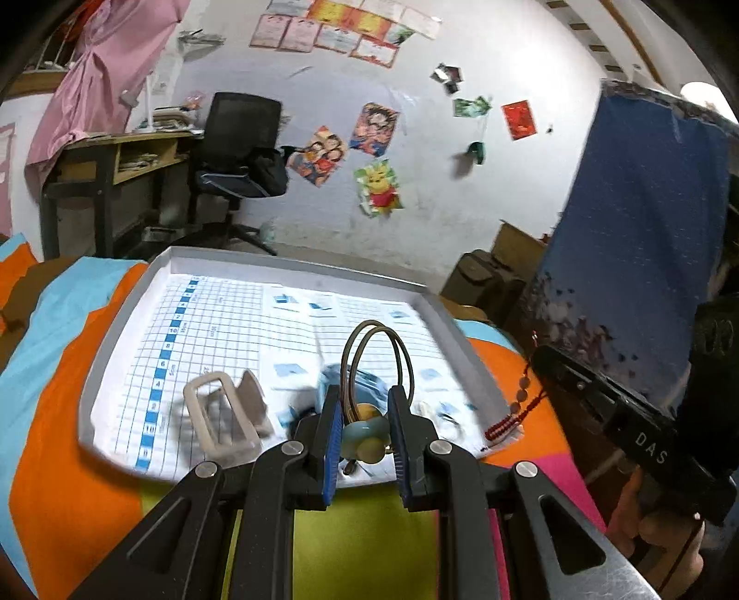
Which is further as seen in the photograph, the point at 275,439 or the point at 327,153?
the point at 327,153

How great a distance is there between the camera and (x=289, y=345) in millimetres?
258

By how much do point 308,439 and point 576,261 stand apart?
112.7cm

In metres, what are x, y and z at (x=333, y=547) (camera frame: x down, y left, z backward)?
(0.157, 0.022, -0.150)

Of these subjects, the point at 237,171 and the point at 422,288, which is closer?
the point at 422,288

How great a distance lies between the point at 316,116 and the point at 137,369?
1.876m

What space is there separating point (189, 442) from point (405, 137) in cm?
207.1

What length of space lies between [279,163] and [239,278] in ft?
4.013

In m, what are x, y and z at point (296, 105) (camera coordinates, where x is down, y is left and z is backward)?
(-1.367, 0.437, -1.384)

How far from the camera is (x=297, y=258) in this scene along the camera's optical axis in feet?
6.286

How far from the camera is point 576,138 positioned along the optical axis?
178.9 cm

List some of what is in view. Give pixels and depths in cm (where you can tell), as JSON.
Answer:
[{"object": "beige open box", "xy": [221, 416], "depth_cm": 16.0}, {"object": "blue curtain", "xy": [638, 231]}, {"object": "white grid-lined tray", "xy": [152, 285], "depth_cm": 22.9}, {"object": "hair tie", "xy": [377, 357]}]

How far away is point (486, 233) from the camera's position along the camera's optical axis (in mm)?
2258

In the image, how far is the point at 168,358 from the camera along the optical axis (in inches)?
7.54

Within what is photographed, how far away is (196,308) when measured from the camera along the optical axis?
0.809 ft

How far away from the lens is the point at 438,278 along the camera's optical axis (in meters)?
2.419

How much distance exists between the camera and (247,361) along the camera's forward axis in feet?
0.736

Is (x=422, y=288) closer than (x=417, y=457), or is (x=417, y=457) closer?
(x=417, y=457)
